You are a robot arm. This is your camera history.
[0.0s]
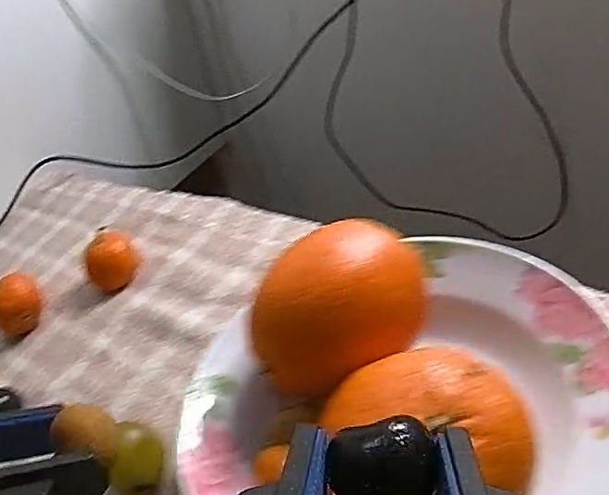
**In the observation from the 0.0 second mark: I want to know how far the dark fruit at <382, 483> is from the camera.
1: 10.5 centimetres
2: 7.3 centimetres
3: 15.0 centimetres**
1

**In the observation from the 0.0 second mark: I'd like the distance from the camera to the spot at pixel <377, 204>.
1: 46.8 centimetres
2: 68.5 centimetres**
2

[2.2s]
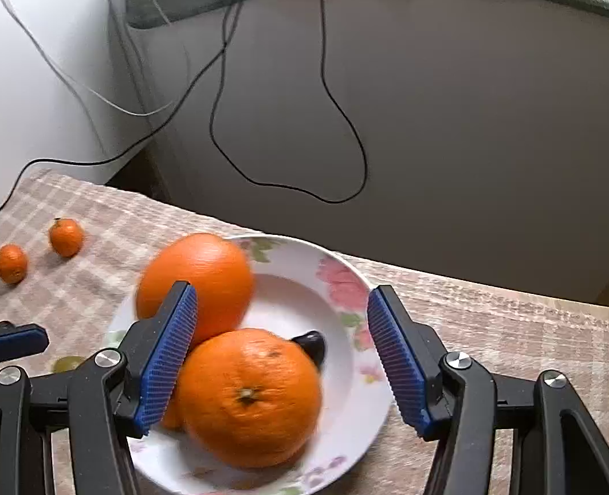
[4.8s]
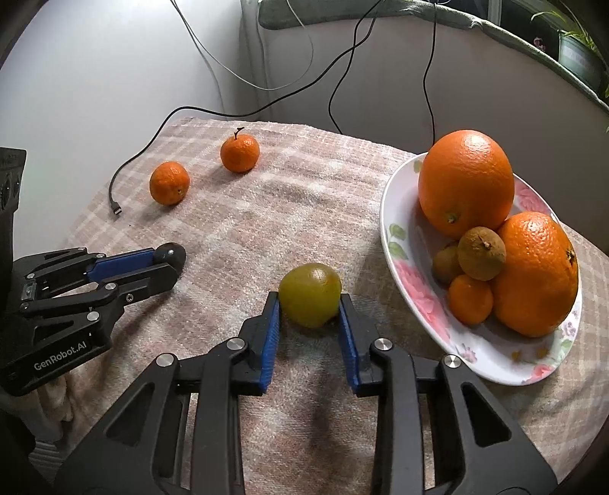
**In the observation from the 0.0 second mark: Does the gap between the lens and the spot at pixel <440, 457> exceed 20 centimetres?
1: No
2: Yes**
1

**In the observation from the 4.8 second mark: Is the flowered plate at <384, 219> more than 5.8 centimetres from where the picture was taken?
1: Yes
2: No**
1

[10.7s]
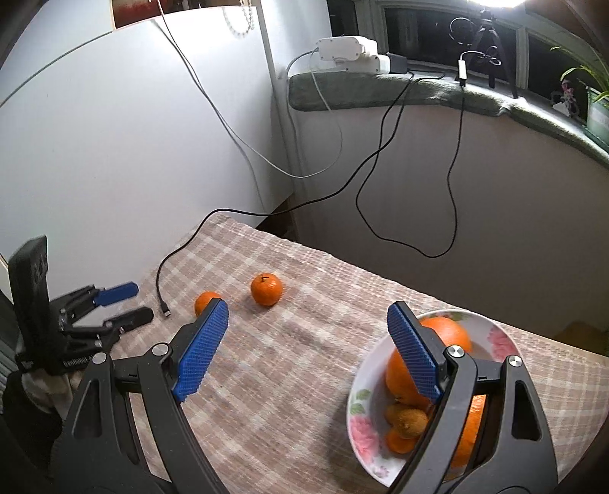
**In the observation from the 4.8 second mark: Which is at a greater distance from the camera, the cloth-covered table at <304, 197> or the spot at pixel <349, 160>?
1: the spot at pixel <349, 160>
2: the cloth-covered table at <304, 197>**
1

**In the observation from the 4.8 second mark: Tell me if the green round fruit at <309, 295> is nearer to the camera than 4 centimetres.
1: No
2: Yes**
1

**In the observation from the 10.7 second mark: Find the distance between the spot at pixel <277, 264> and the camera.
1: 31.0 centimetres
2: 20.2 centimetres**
1

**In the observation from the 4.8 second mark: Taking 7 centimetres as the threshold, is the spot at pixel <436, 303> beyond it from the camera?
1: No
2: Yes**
2

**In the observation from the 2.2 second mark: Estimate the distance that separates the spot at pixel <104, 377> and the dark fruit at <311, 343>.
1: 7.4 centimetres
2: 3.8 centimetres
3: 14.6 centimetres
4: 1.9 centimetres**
3

